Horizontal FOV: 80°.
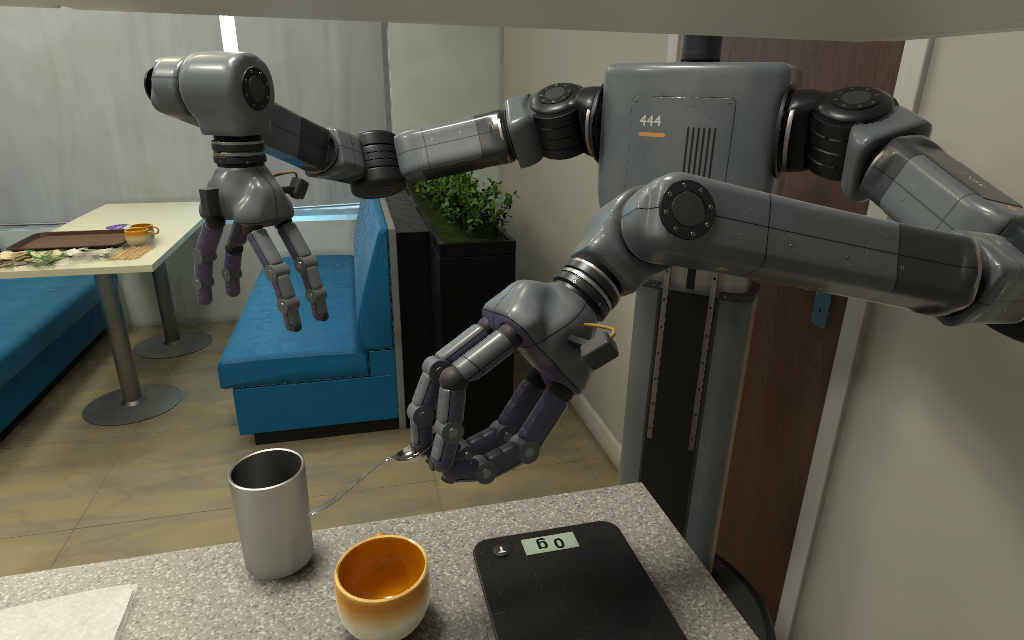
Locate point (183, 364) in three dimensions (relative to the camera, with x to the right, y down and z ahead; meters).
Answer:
(-1.741, 0.236, 3.227)

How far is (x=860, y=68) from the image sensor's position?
1.148 meters

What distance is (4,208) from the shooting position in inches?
132.65

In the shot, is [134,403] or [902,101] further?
[134,403]

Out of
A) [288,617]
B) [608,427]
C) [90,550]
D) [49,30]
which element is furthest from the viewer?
[49,30]

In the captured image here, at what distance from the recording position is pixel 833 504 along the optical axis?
1296 millimetres

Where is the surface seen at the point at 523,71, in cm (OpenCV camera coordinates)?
(6.2, -135.0, 330.9)

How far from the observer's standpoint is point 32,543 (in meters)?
1.961

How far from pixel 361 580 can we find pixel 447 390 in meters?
0.254

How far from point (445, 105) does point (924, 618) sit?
3402 millimetres

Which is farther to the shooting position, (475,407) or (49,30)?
(49,30)

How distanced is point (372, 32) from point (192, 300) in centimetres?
194.1

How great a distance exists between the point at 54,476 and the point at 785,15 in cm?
284.8

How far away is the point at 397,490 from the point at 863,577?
152.7 cm

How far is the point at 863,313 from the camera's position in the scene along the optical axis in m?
1.163

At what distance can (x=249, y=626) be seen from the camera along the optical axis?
58.0cm

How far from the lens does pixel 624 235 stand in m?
0.518

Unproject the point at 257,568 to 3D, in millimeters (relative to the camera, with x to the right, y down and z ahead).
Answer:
(-262, 256, 628)

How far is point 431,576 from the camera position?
25.31 inches

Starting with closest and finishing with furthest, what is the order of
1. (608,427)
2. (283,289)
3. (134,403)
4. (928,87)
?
(283,289) → (928,87) → (608,427) → (134,403)

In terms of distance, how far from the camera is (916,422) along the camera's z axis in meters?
1.084

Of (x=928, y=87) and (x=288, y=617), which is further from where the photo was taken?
(x=928, y=87)

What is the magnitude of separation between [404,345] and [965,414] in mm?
1928
